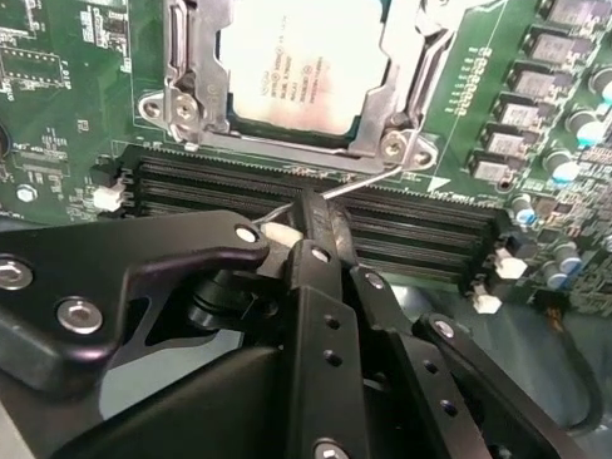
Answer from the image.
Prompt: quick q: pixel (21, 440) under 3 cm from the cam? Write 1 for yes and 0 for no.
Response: 0

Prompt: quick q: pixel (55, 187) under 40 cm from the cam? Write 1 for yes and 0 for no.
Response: 1

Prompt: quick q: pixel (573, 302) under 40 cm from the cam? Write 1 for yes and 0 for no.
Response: 1

